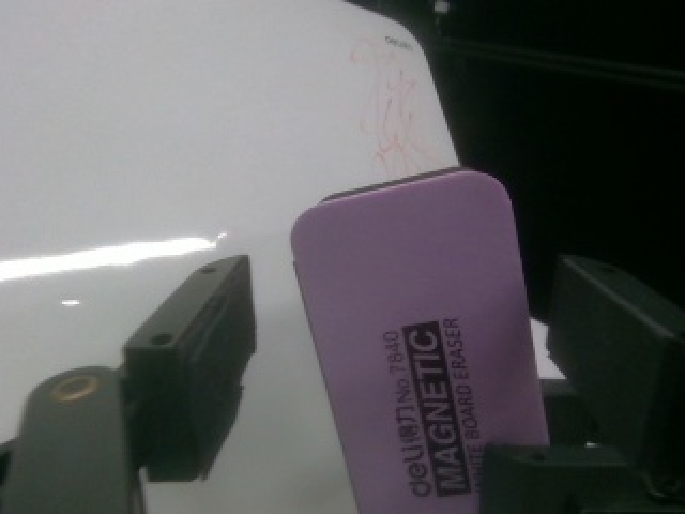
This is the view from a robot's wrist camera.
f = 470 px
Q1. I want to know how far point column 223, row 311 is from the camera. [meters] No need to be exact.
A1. 0.08 m

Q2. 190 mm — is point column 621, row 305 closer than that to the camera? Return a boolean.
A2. True

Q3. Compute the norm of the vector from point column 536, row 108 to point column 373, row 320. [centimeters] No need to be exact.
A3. 122 cm

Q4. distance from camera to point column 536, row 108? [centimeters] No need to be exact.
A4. 116 cm

